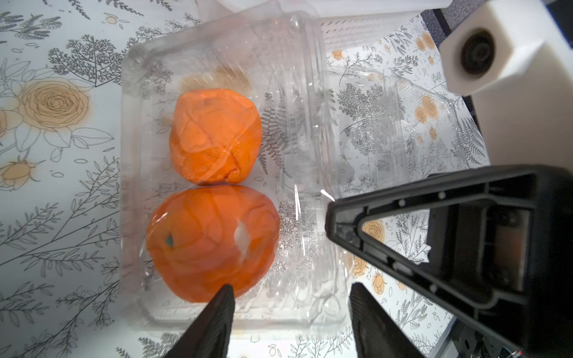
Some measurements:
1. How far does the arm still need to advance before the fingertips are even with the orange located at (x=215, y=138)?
2.5 inches
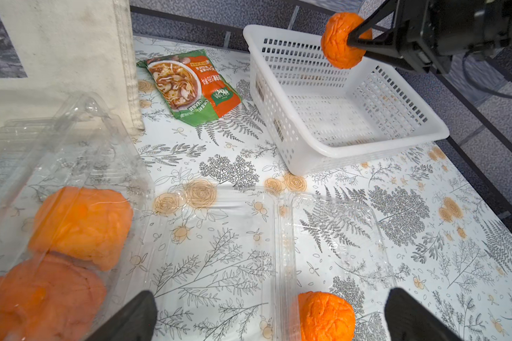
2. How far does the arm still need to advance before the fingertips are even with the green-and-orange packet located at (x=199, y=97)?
13.0 inches
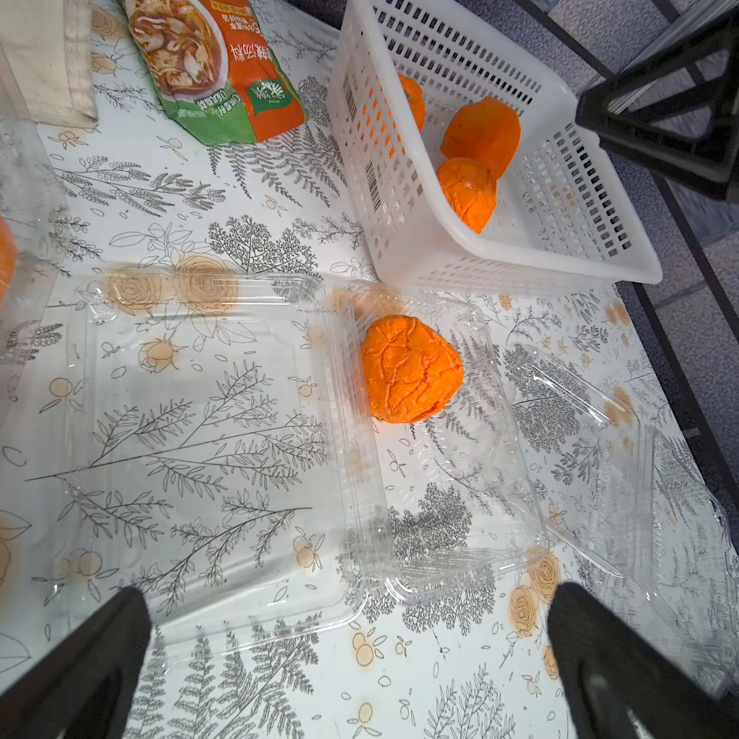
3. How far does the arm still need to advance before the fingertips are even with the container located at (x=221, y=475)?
4.4 inches
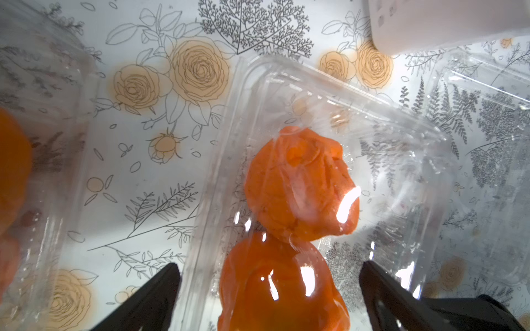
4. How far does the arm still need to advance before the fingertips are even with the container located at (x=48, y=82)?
2.2 inches
